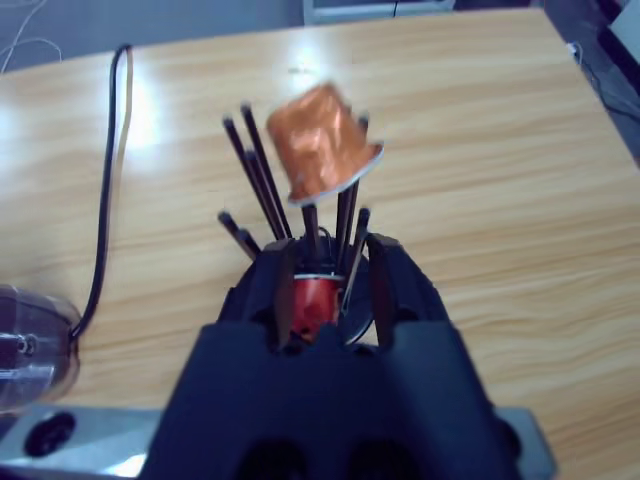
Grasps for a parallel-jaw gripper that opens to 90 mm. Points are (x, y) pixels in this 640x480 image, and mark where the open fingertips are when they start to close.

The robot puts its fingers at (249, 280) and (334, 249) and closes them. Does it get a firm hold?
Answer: No

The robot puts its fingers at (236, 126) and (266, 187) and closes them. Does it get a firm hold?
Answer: No

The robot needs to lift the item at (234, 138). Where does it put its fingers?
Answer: [[219, 227], [299, 139]]

